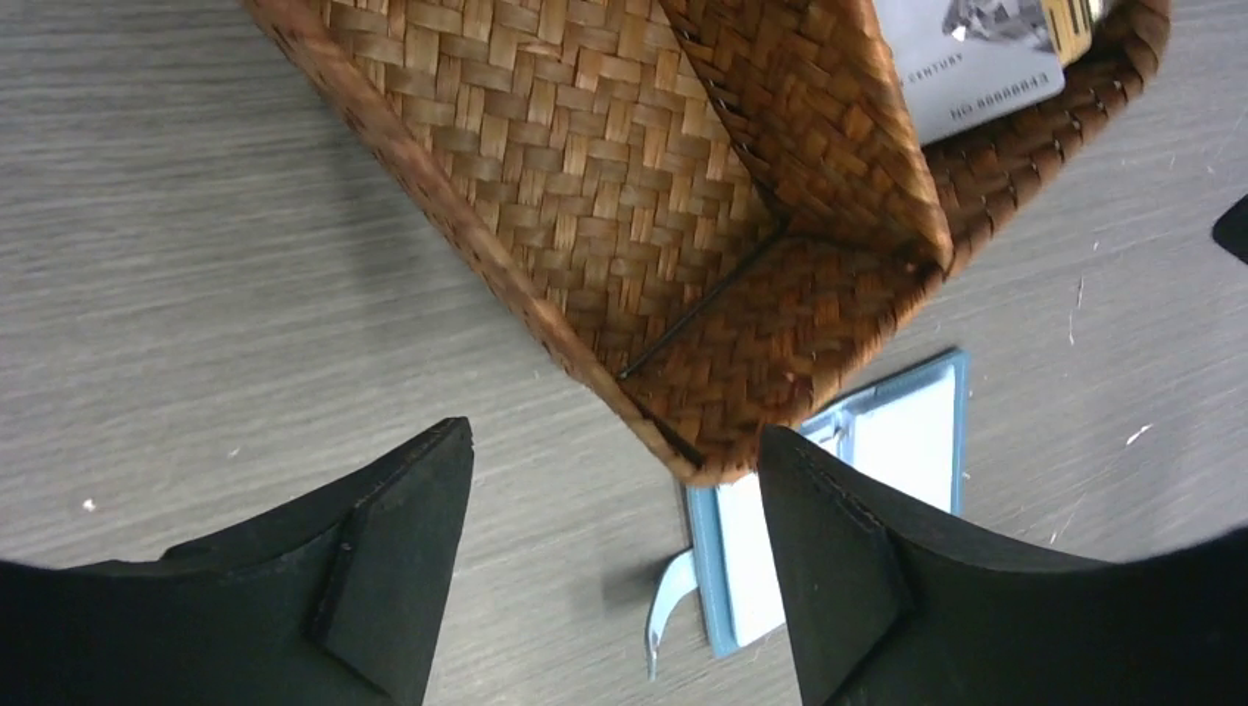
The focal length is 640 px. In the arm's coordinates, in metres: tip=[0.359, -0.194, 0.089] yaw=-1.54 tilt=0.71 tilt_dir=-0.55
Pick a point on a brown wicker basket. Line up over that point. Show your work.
Brown wicker basket: at (677, 183)
Spot straight below the gripper: (520, 353)
Gap right in the picture: about 0.055 m
Gap up in the picture: about 0.054 m
Picture right, in the arm's axes = (cos(yaw), sin(yaw)) = (cos(-1.54), sin(-1.54)) = (0.031, -1.000)
Picture up, in the arm's axes = (-sin(yaw), cos(yaw)) = (1.000, 0.031)
Move = gap right * picture right + gap up * picture up = 0.055 * (0.031, -1.000) + 0.054 * (1.000, 0.031) = (0.056, -0.053) m
New position = tip + move = (0.359, -0.194) + (0.056, -0.053) = (0.415, -0.247) m
Length of the move = sqrt(0.056^2 + (-0.053)^2) = 0.077 m
Lined up to begin with (within 0.02 m)? 0.077 >= 0.02, so no
